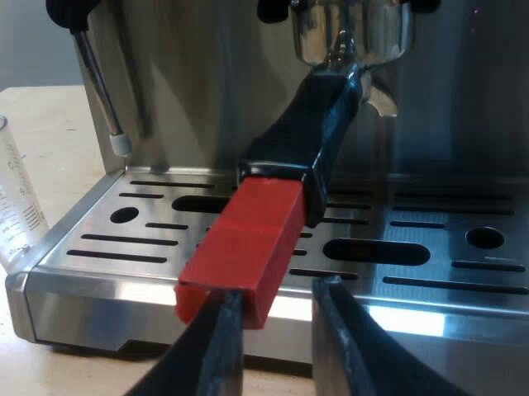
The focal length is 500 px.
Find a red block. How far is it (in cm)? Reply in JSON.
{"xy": [245, 251], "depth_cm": 12.5}
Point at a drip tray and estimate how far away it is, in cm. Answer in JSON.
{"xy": [432, 257], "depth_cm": 26.4}
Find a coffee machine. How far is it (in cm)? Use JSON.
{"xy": [421, 230], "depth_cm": 28.4}
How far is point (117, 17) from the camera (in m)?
0.326
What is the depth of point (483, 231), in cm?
27.8
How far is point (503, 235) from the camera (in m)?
0.272
